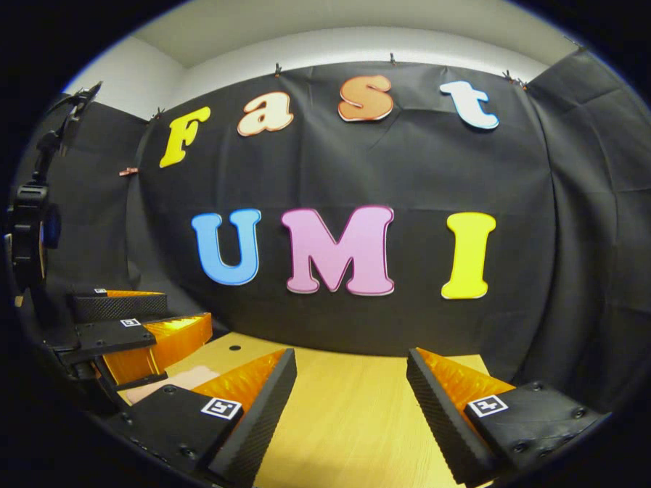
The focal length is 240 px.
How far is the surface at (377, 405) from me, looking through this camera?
Approximately 48.5 cm.
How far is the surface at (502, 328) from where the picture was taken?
The depth is 57.1 cm.
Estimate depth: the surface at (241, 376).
Estimated at 10.3 cm.
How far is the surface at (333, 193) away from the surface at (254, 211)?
Approximately 28.7 cm.
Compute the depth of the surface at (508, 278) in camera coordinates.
55.7 cm or so.
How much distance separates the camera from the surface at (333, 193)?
The camera is 68.9 cm from the surface at (333, 193).
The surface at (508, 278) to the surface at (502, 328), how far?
Close to 20.7 cm.
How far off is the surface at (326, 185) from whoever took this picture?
Approximately 69.3 cm.
